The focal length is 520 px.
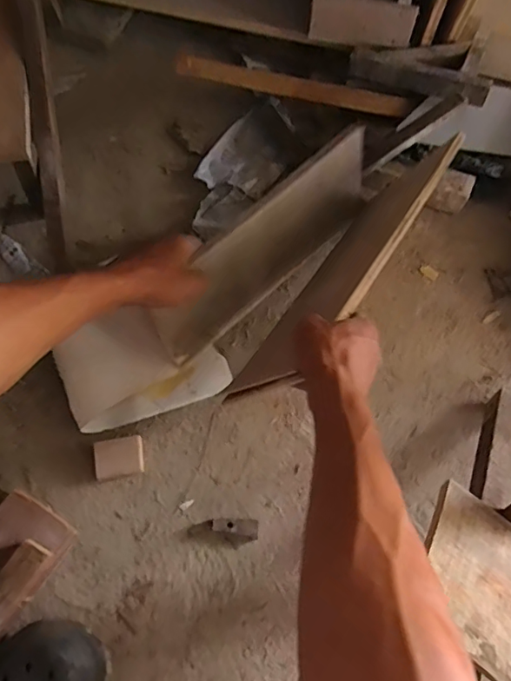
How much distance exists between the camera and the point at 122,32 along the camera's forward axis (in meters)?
0.873

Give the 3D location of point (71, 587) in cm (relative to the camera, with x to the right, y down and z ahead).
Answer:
(-19.5, 26.3, 54.9)

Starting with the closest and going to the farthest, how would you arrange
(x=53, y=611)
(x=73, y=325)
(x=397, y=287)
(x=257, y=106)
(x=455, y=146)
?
(x=73, y=325) → (x=53, y=611) → (x=455, y=146) → (x=397, y=287) → (x=257, y=106)

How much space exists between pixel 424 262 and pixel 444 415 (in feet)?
0.737

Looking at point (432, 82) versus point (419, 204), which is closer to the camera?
point (419, 204)

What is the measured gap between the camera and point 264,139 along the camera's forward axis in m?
0.808

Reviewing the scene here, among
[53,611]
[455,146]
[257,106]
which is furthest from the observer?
[257,106]

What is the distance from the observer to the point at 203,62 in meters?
0.780

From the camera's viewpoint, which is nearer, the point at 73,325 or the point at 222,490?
the point at 73,325

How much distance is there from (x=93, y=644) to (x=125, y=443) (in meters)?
0.201

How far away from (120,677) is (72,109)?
75.4 centimetres

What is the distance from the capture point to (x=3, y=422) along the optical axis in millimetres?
599

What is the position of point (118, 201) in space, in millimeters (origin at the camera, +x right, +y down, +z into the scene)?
(-204, -207, 771)

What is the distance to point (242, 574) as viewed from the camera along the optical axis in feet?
1.898

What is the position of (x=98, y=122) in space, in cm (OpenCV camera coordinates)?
(-24.1, -33.5, 79.2)

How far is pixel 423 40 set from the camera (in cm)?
76.3

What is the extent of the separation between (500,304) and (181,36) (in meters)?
0.643

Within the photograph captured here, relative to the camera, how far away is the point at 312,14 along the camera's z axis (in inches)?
29.82

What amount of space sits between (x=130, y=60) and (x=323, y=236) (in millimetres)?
416

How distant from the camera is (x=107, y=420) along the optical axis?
60.8 centimetres

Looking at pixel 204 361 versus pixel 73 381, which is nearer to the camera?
pixel 73 381

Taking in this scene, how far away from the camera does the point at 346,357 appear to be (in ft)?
1.296

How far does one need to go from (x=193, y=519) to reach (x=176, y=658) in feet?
0.452
